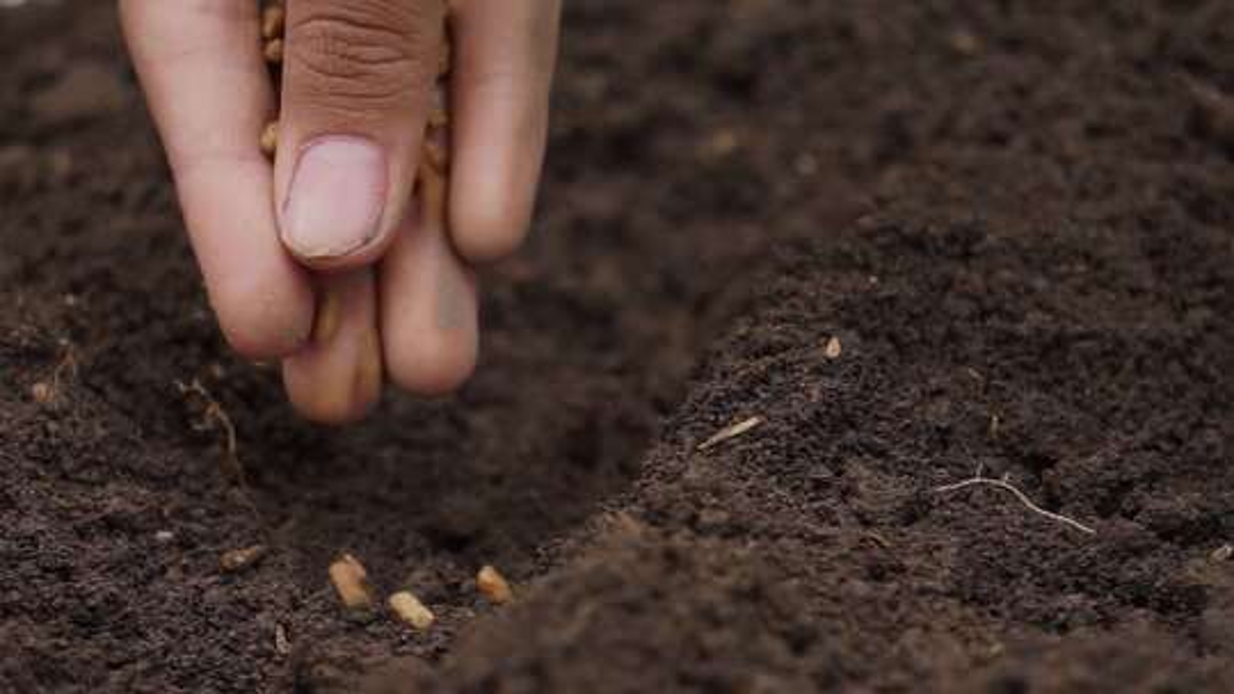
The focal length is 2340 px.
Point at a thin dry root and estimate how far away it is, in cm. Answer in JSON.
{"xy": [1018, 496], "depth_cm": 35.2}
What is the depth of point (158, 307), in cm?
40.7
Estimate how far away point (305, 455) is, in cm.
40.4
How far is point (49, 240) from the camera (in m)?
0.42
